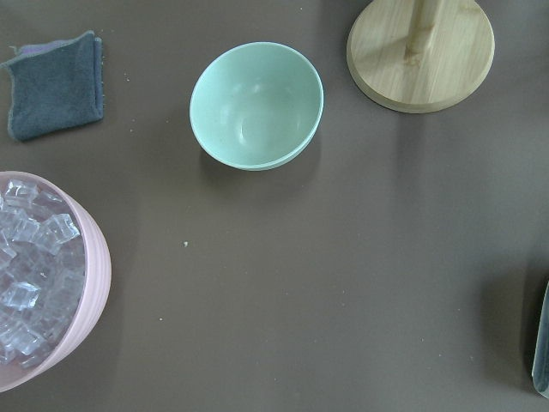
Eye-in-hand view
[request] How much distance separates the camera from the spot at (x=386, y=203)?
[A] 16.1 cm
[B] 40.2 cm
[C] 25.4 cm
[reply] [B]
[request] Depth estimate for the spot at (x=45, y=81), please.
[A] 78.6 cm
[B] 191.1 cm
[C] 122.6 cm
[D] 50.4 cm
[reply] [D]
[request] how far the spot at (x=316, y=251) from the spot at (x=261, y=324)
[A] 44.1 cm
[B] 9.2 cm
[C] 20.1 cm
[reply] [B]
[request] Please compute the straight-line distance between the spot at (x=45, y=81) and the spot at (x=320, y=321).
[A] 23.5 cm
[B] 85.4 cm
[C] 162.8 cm
[D] 44.8 cm
[reply] [D]
[request] depth of the spot at (x=261, y=324)
[A] 39.8 cm
[B] 25.4 cm
[C] 62.2 cm
[reply] [A]
[request] Compute the depth of the spot at (x=483, y=390) in camera coordinates.
[A] 35.0 cm
[B] 21.7 cm
[reply] [A]
[request] Would you say the spot at (x=316, y=251) sits under 51 cm away from the camera?
[A] Yes
[B] No
[reply] [A]
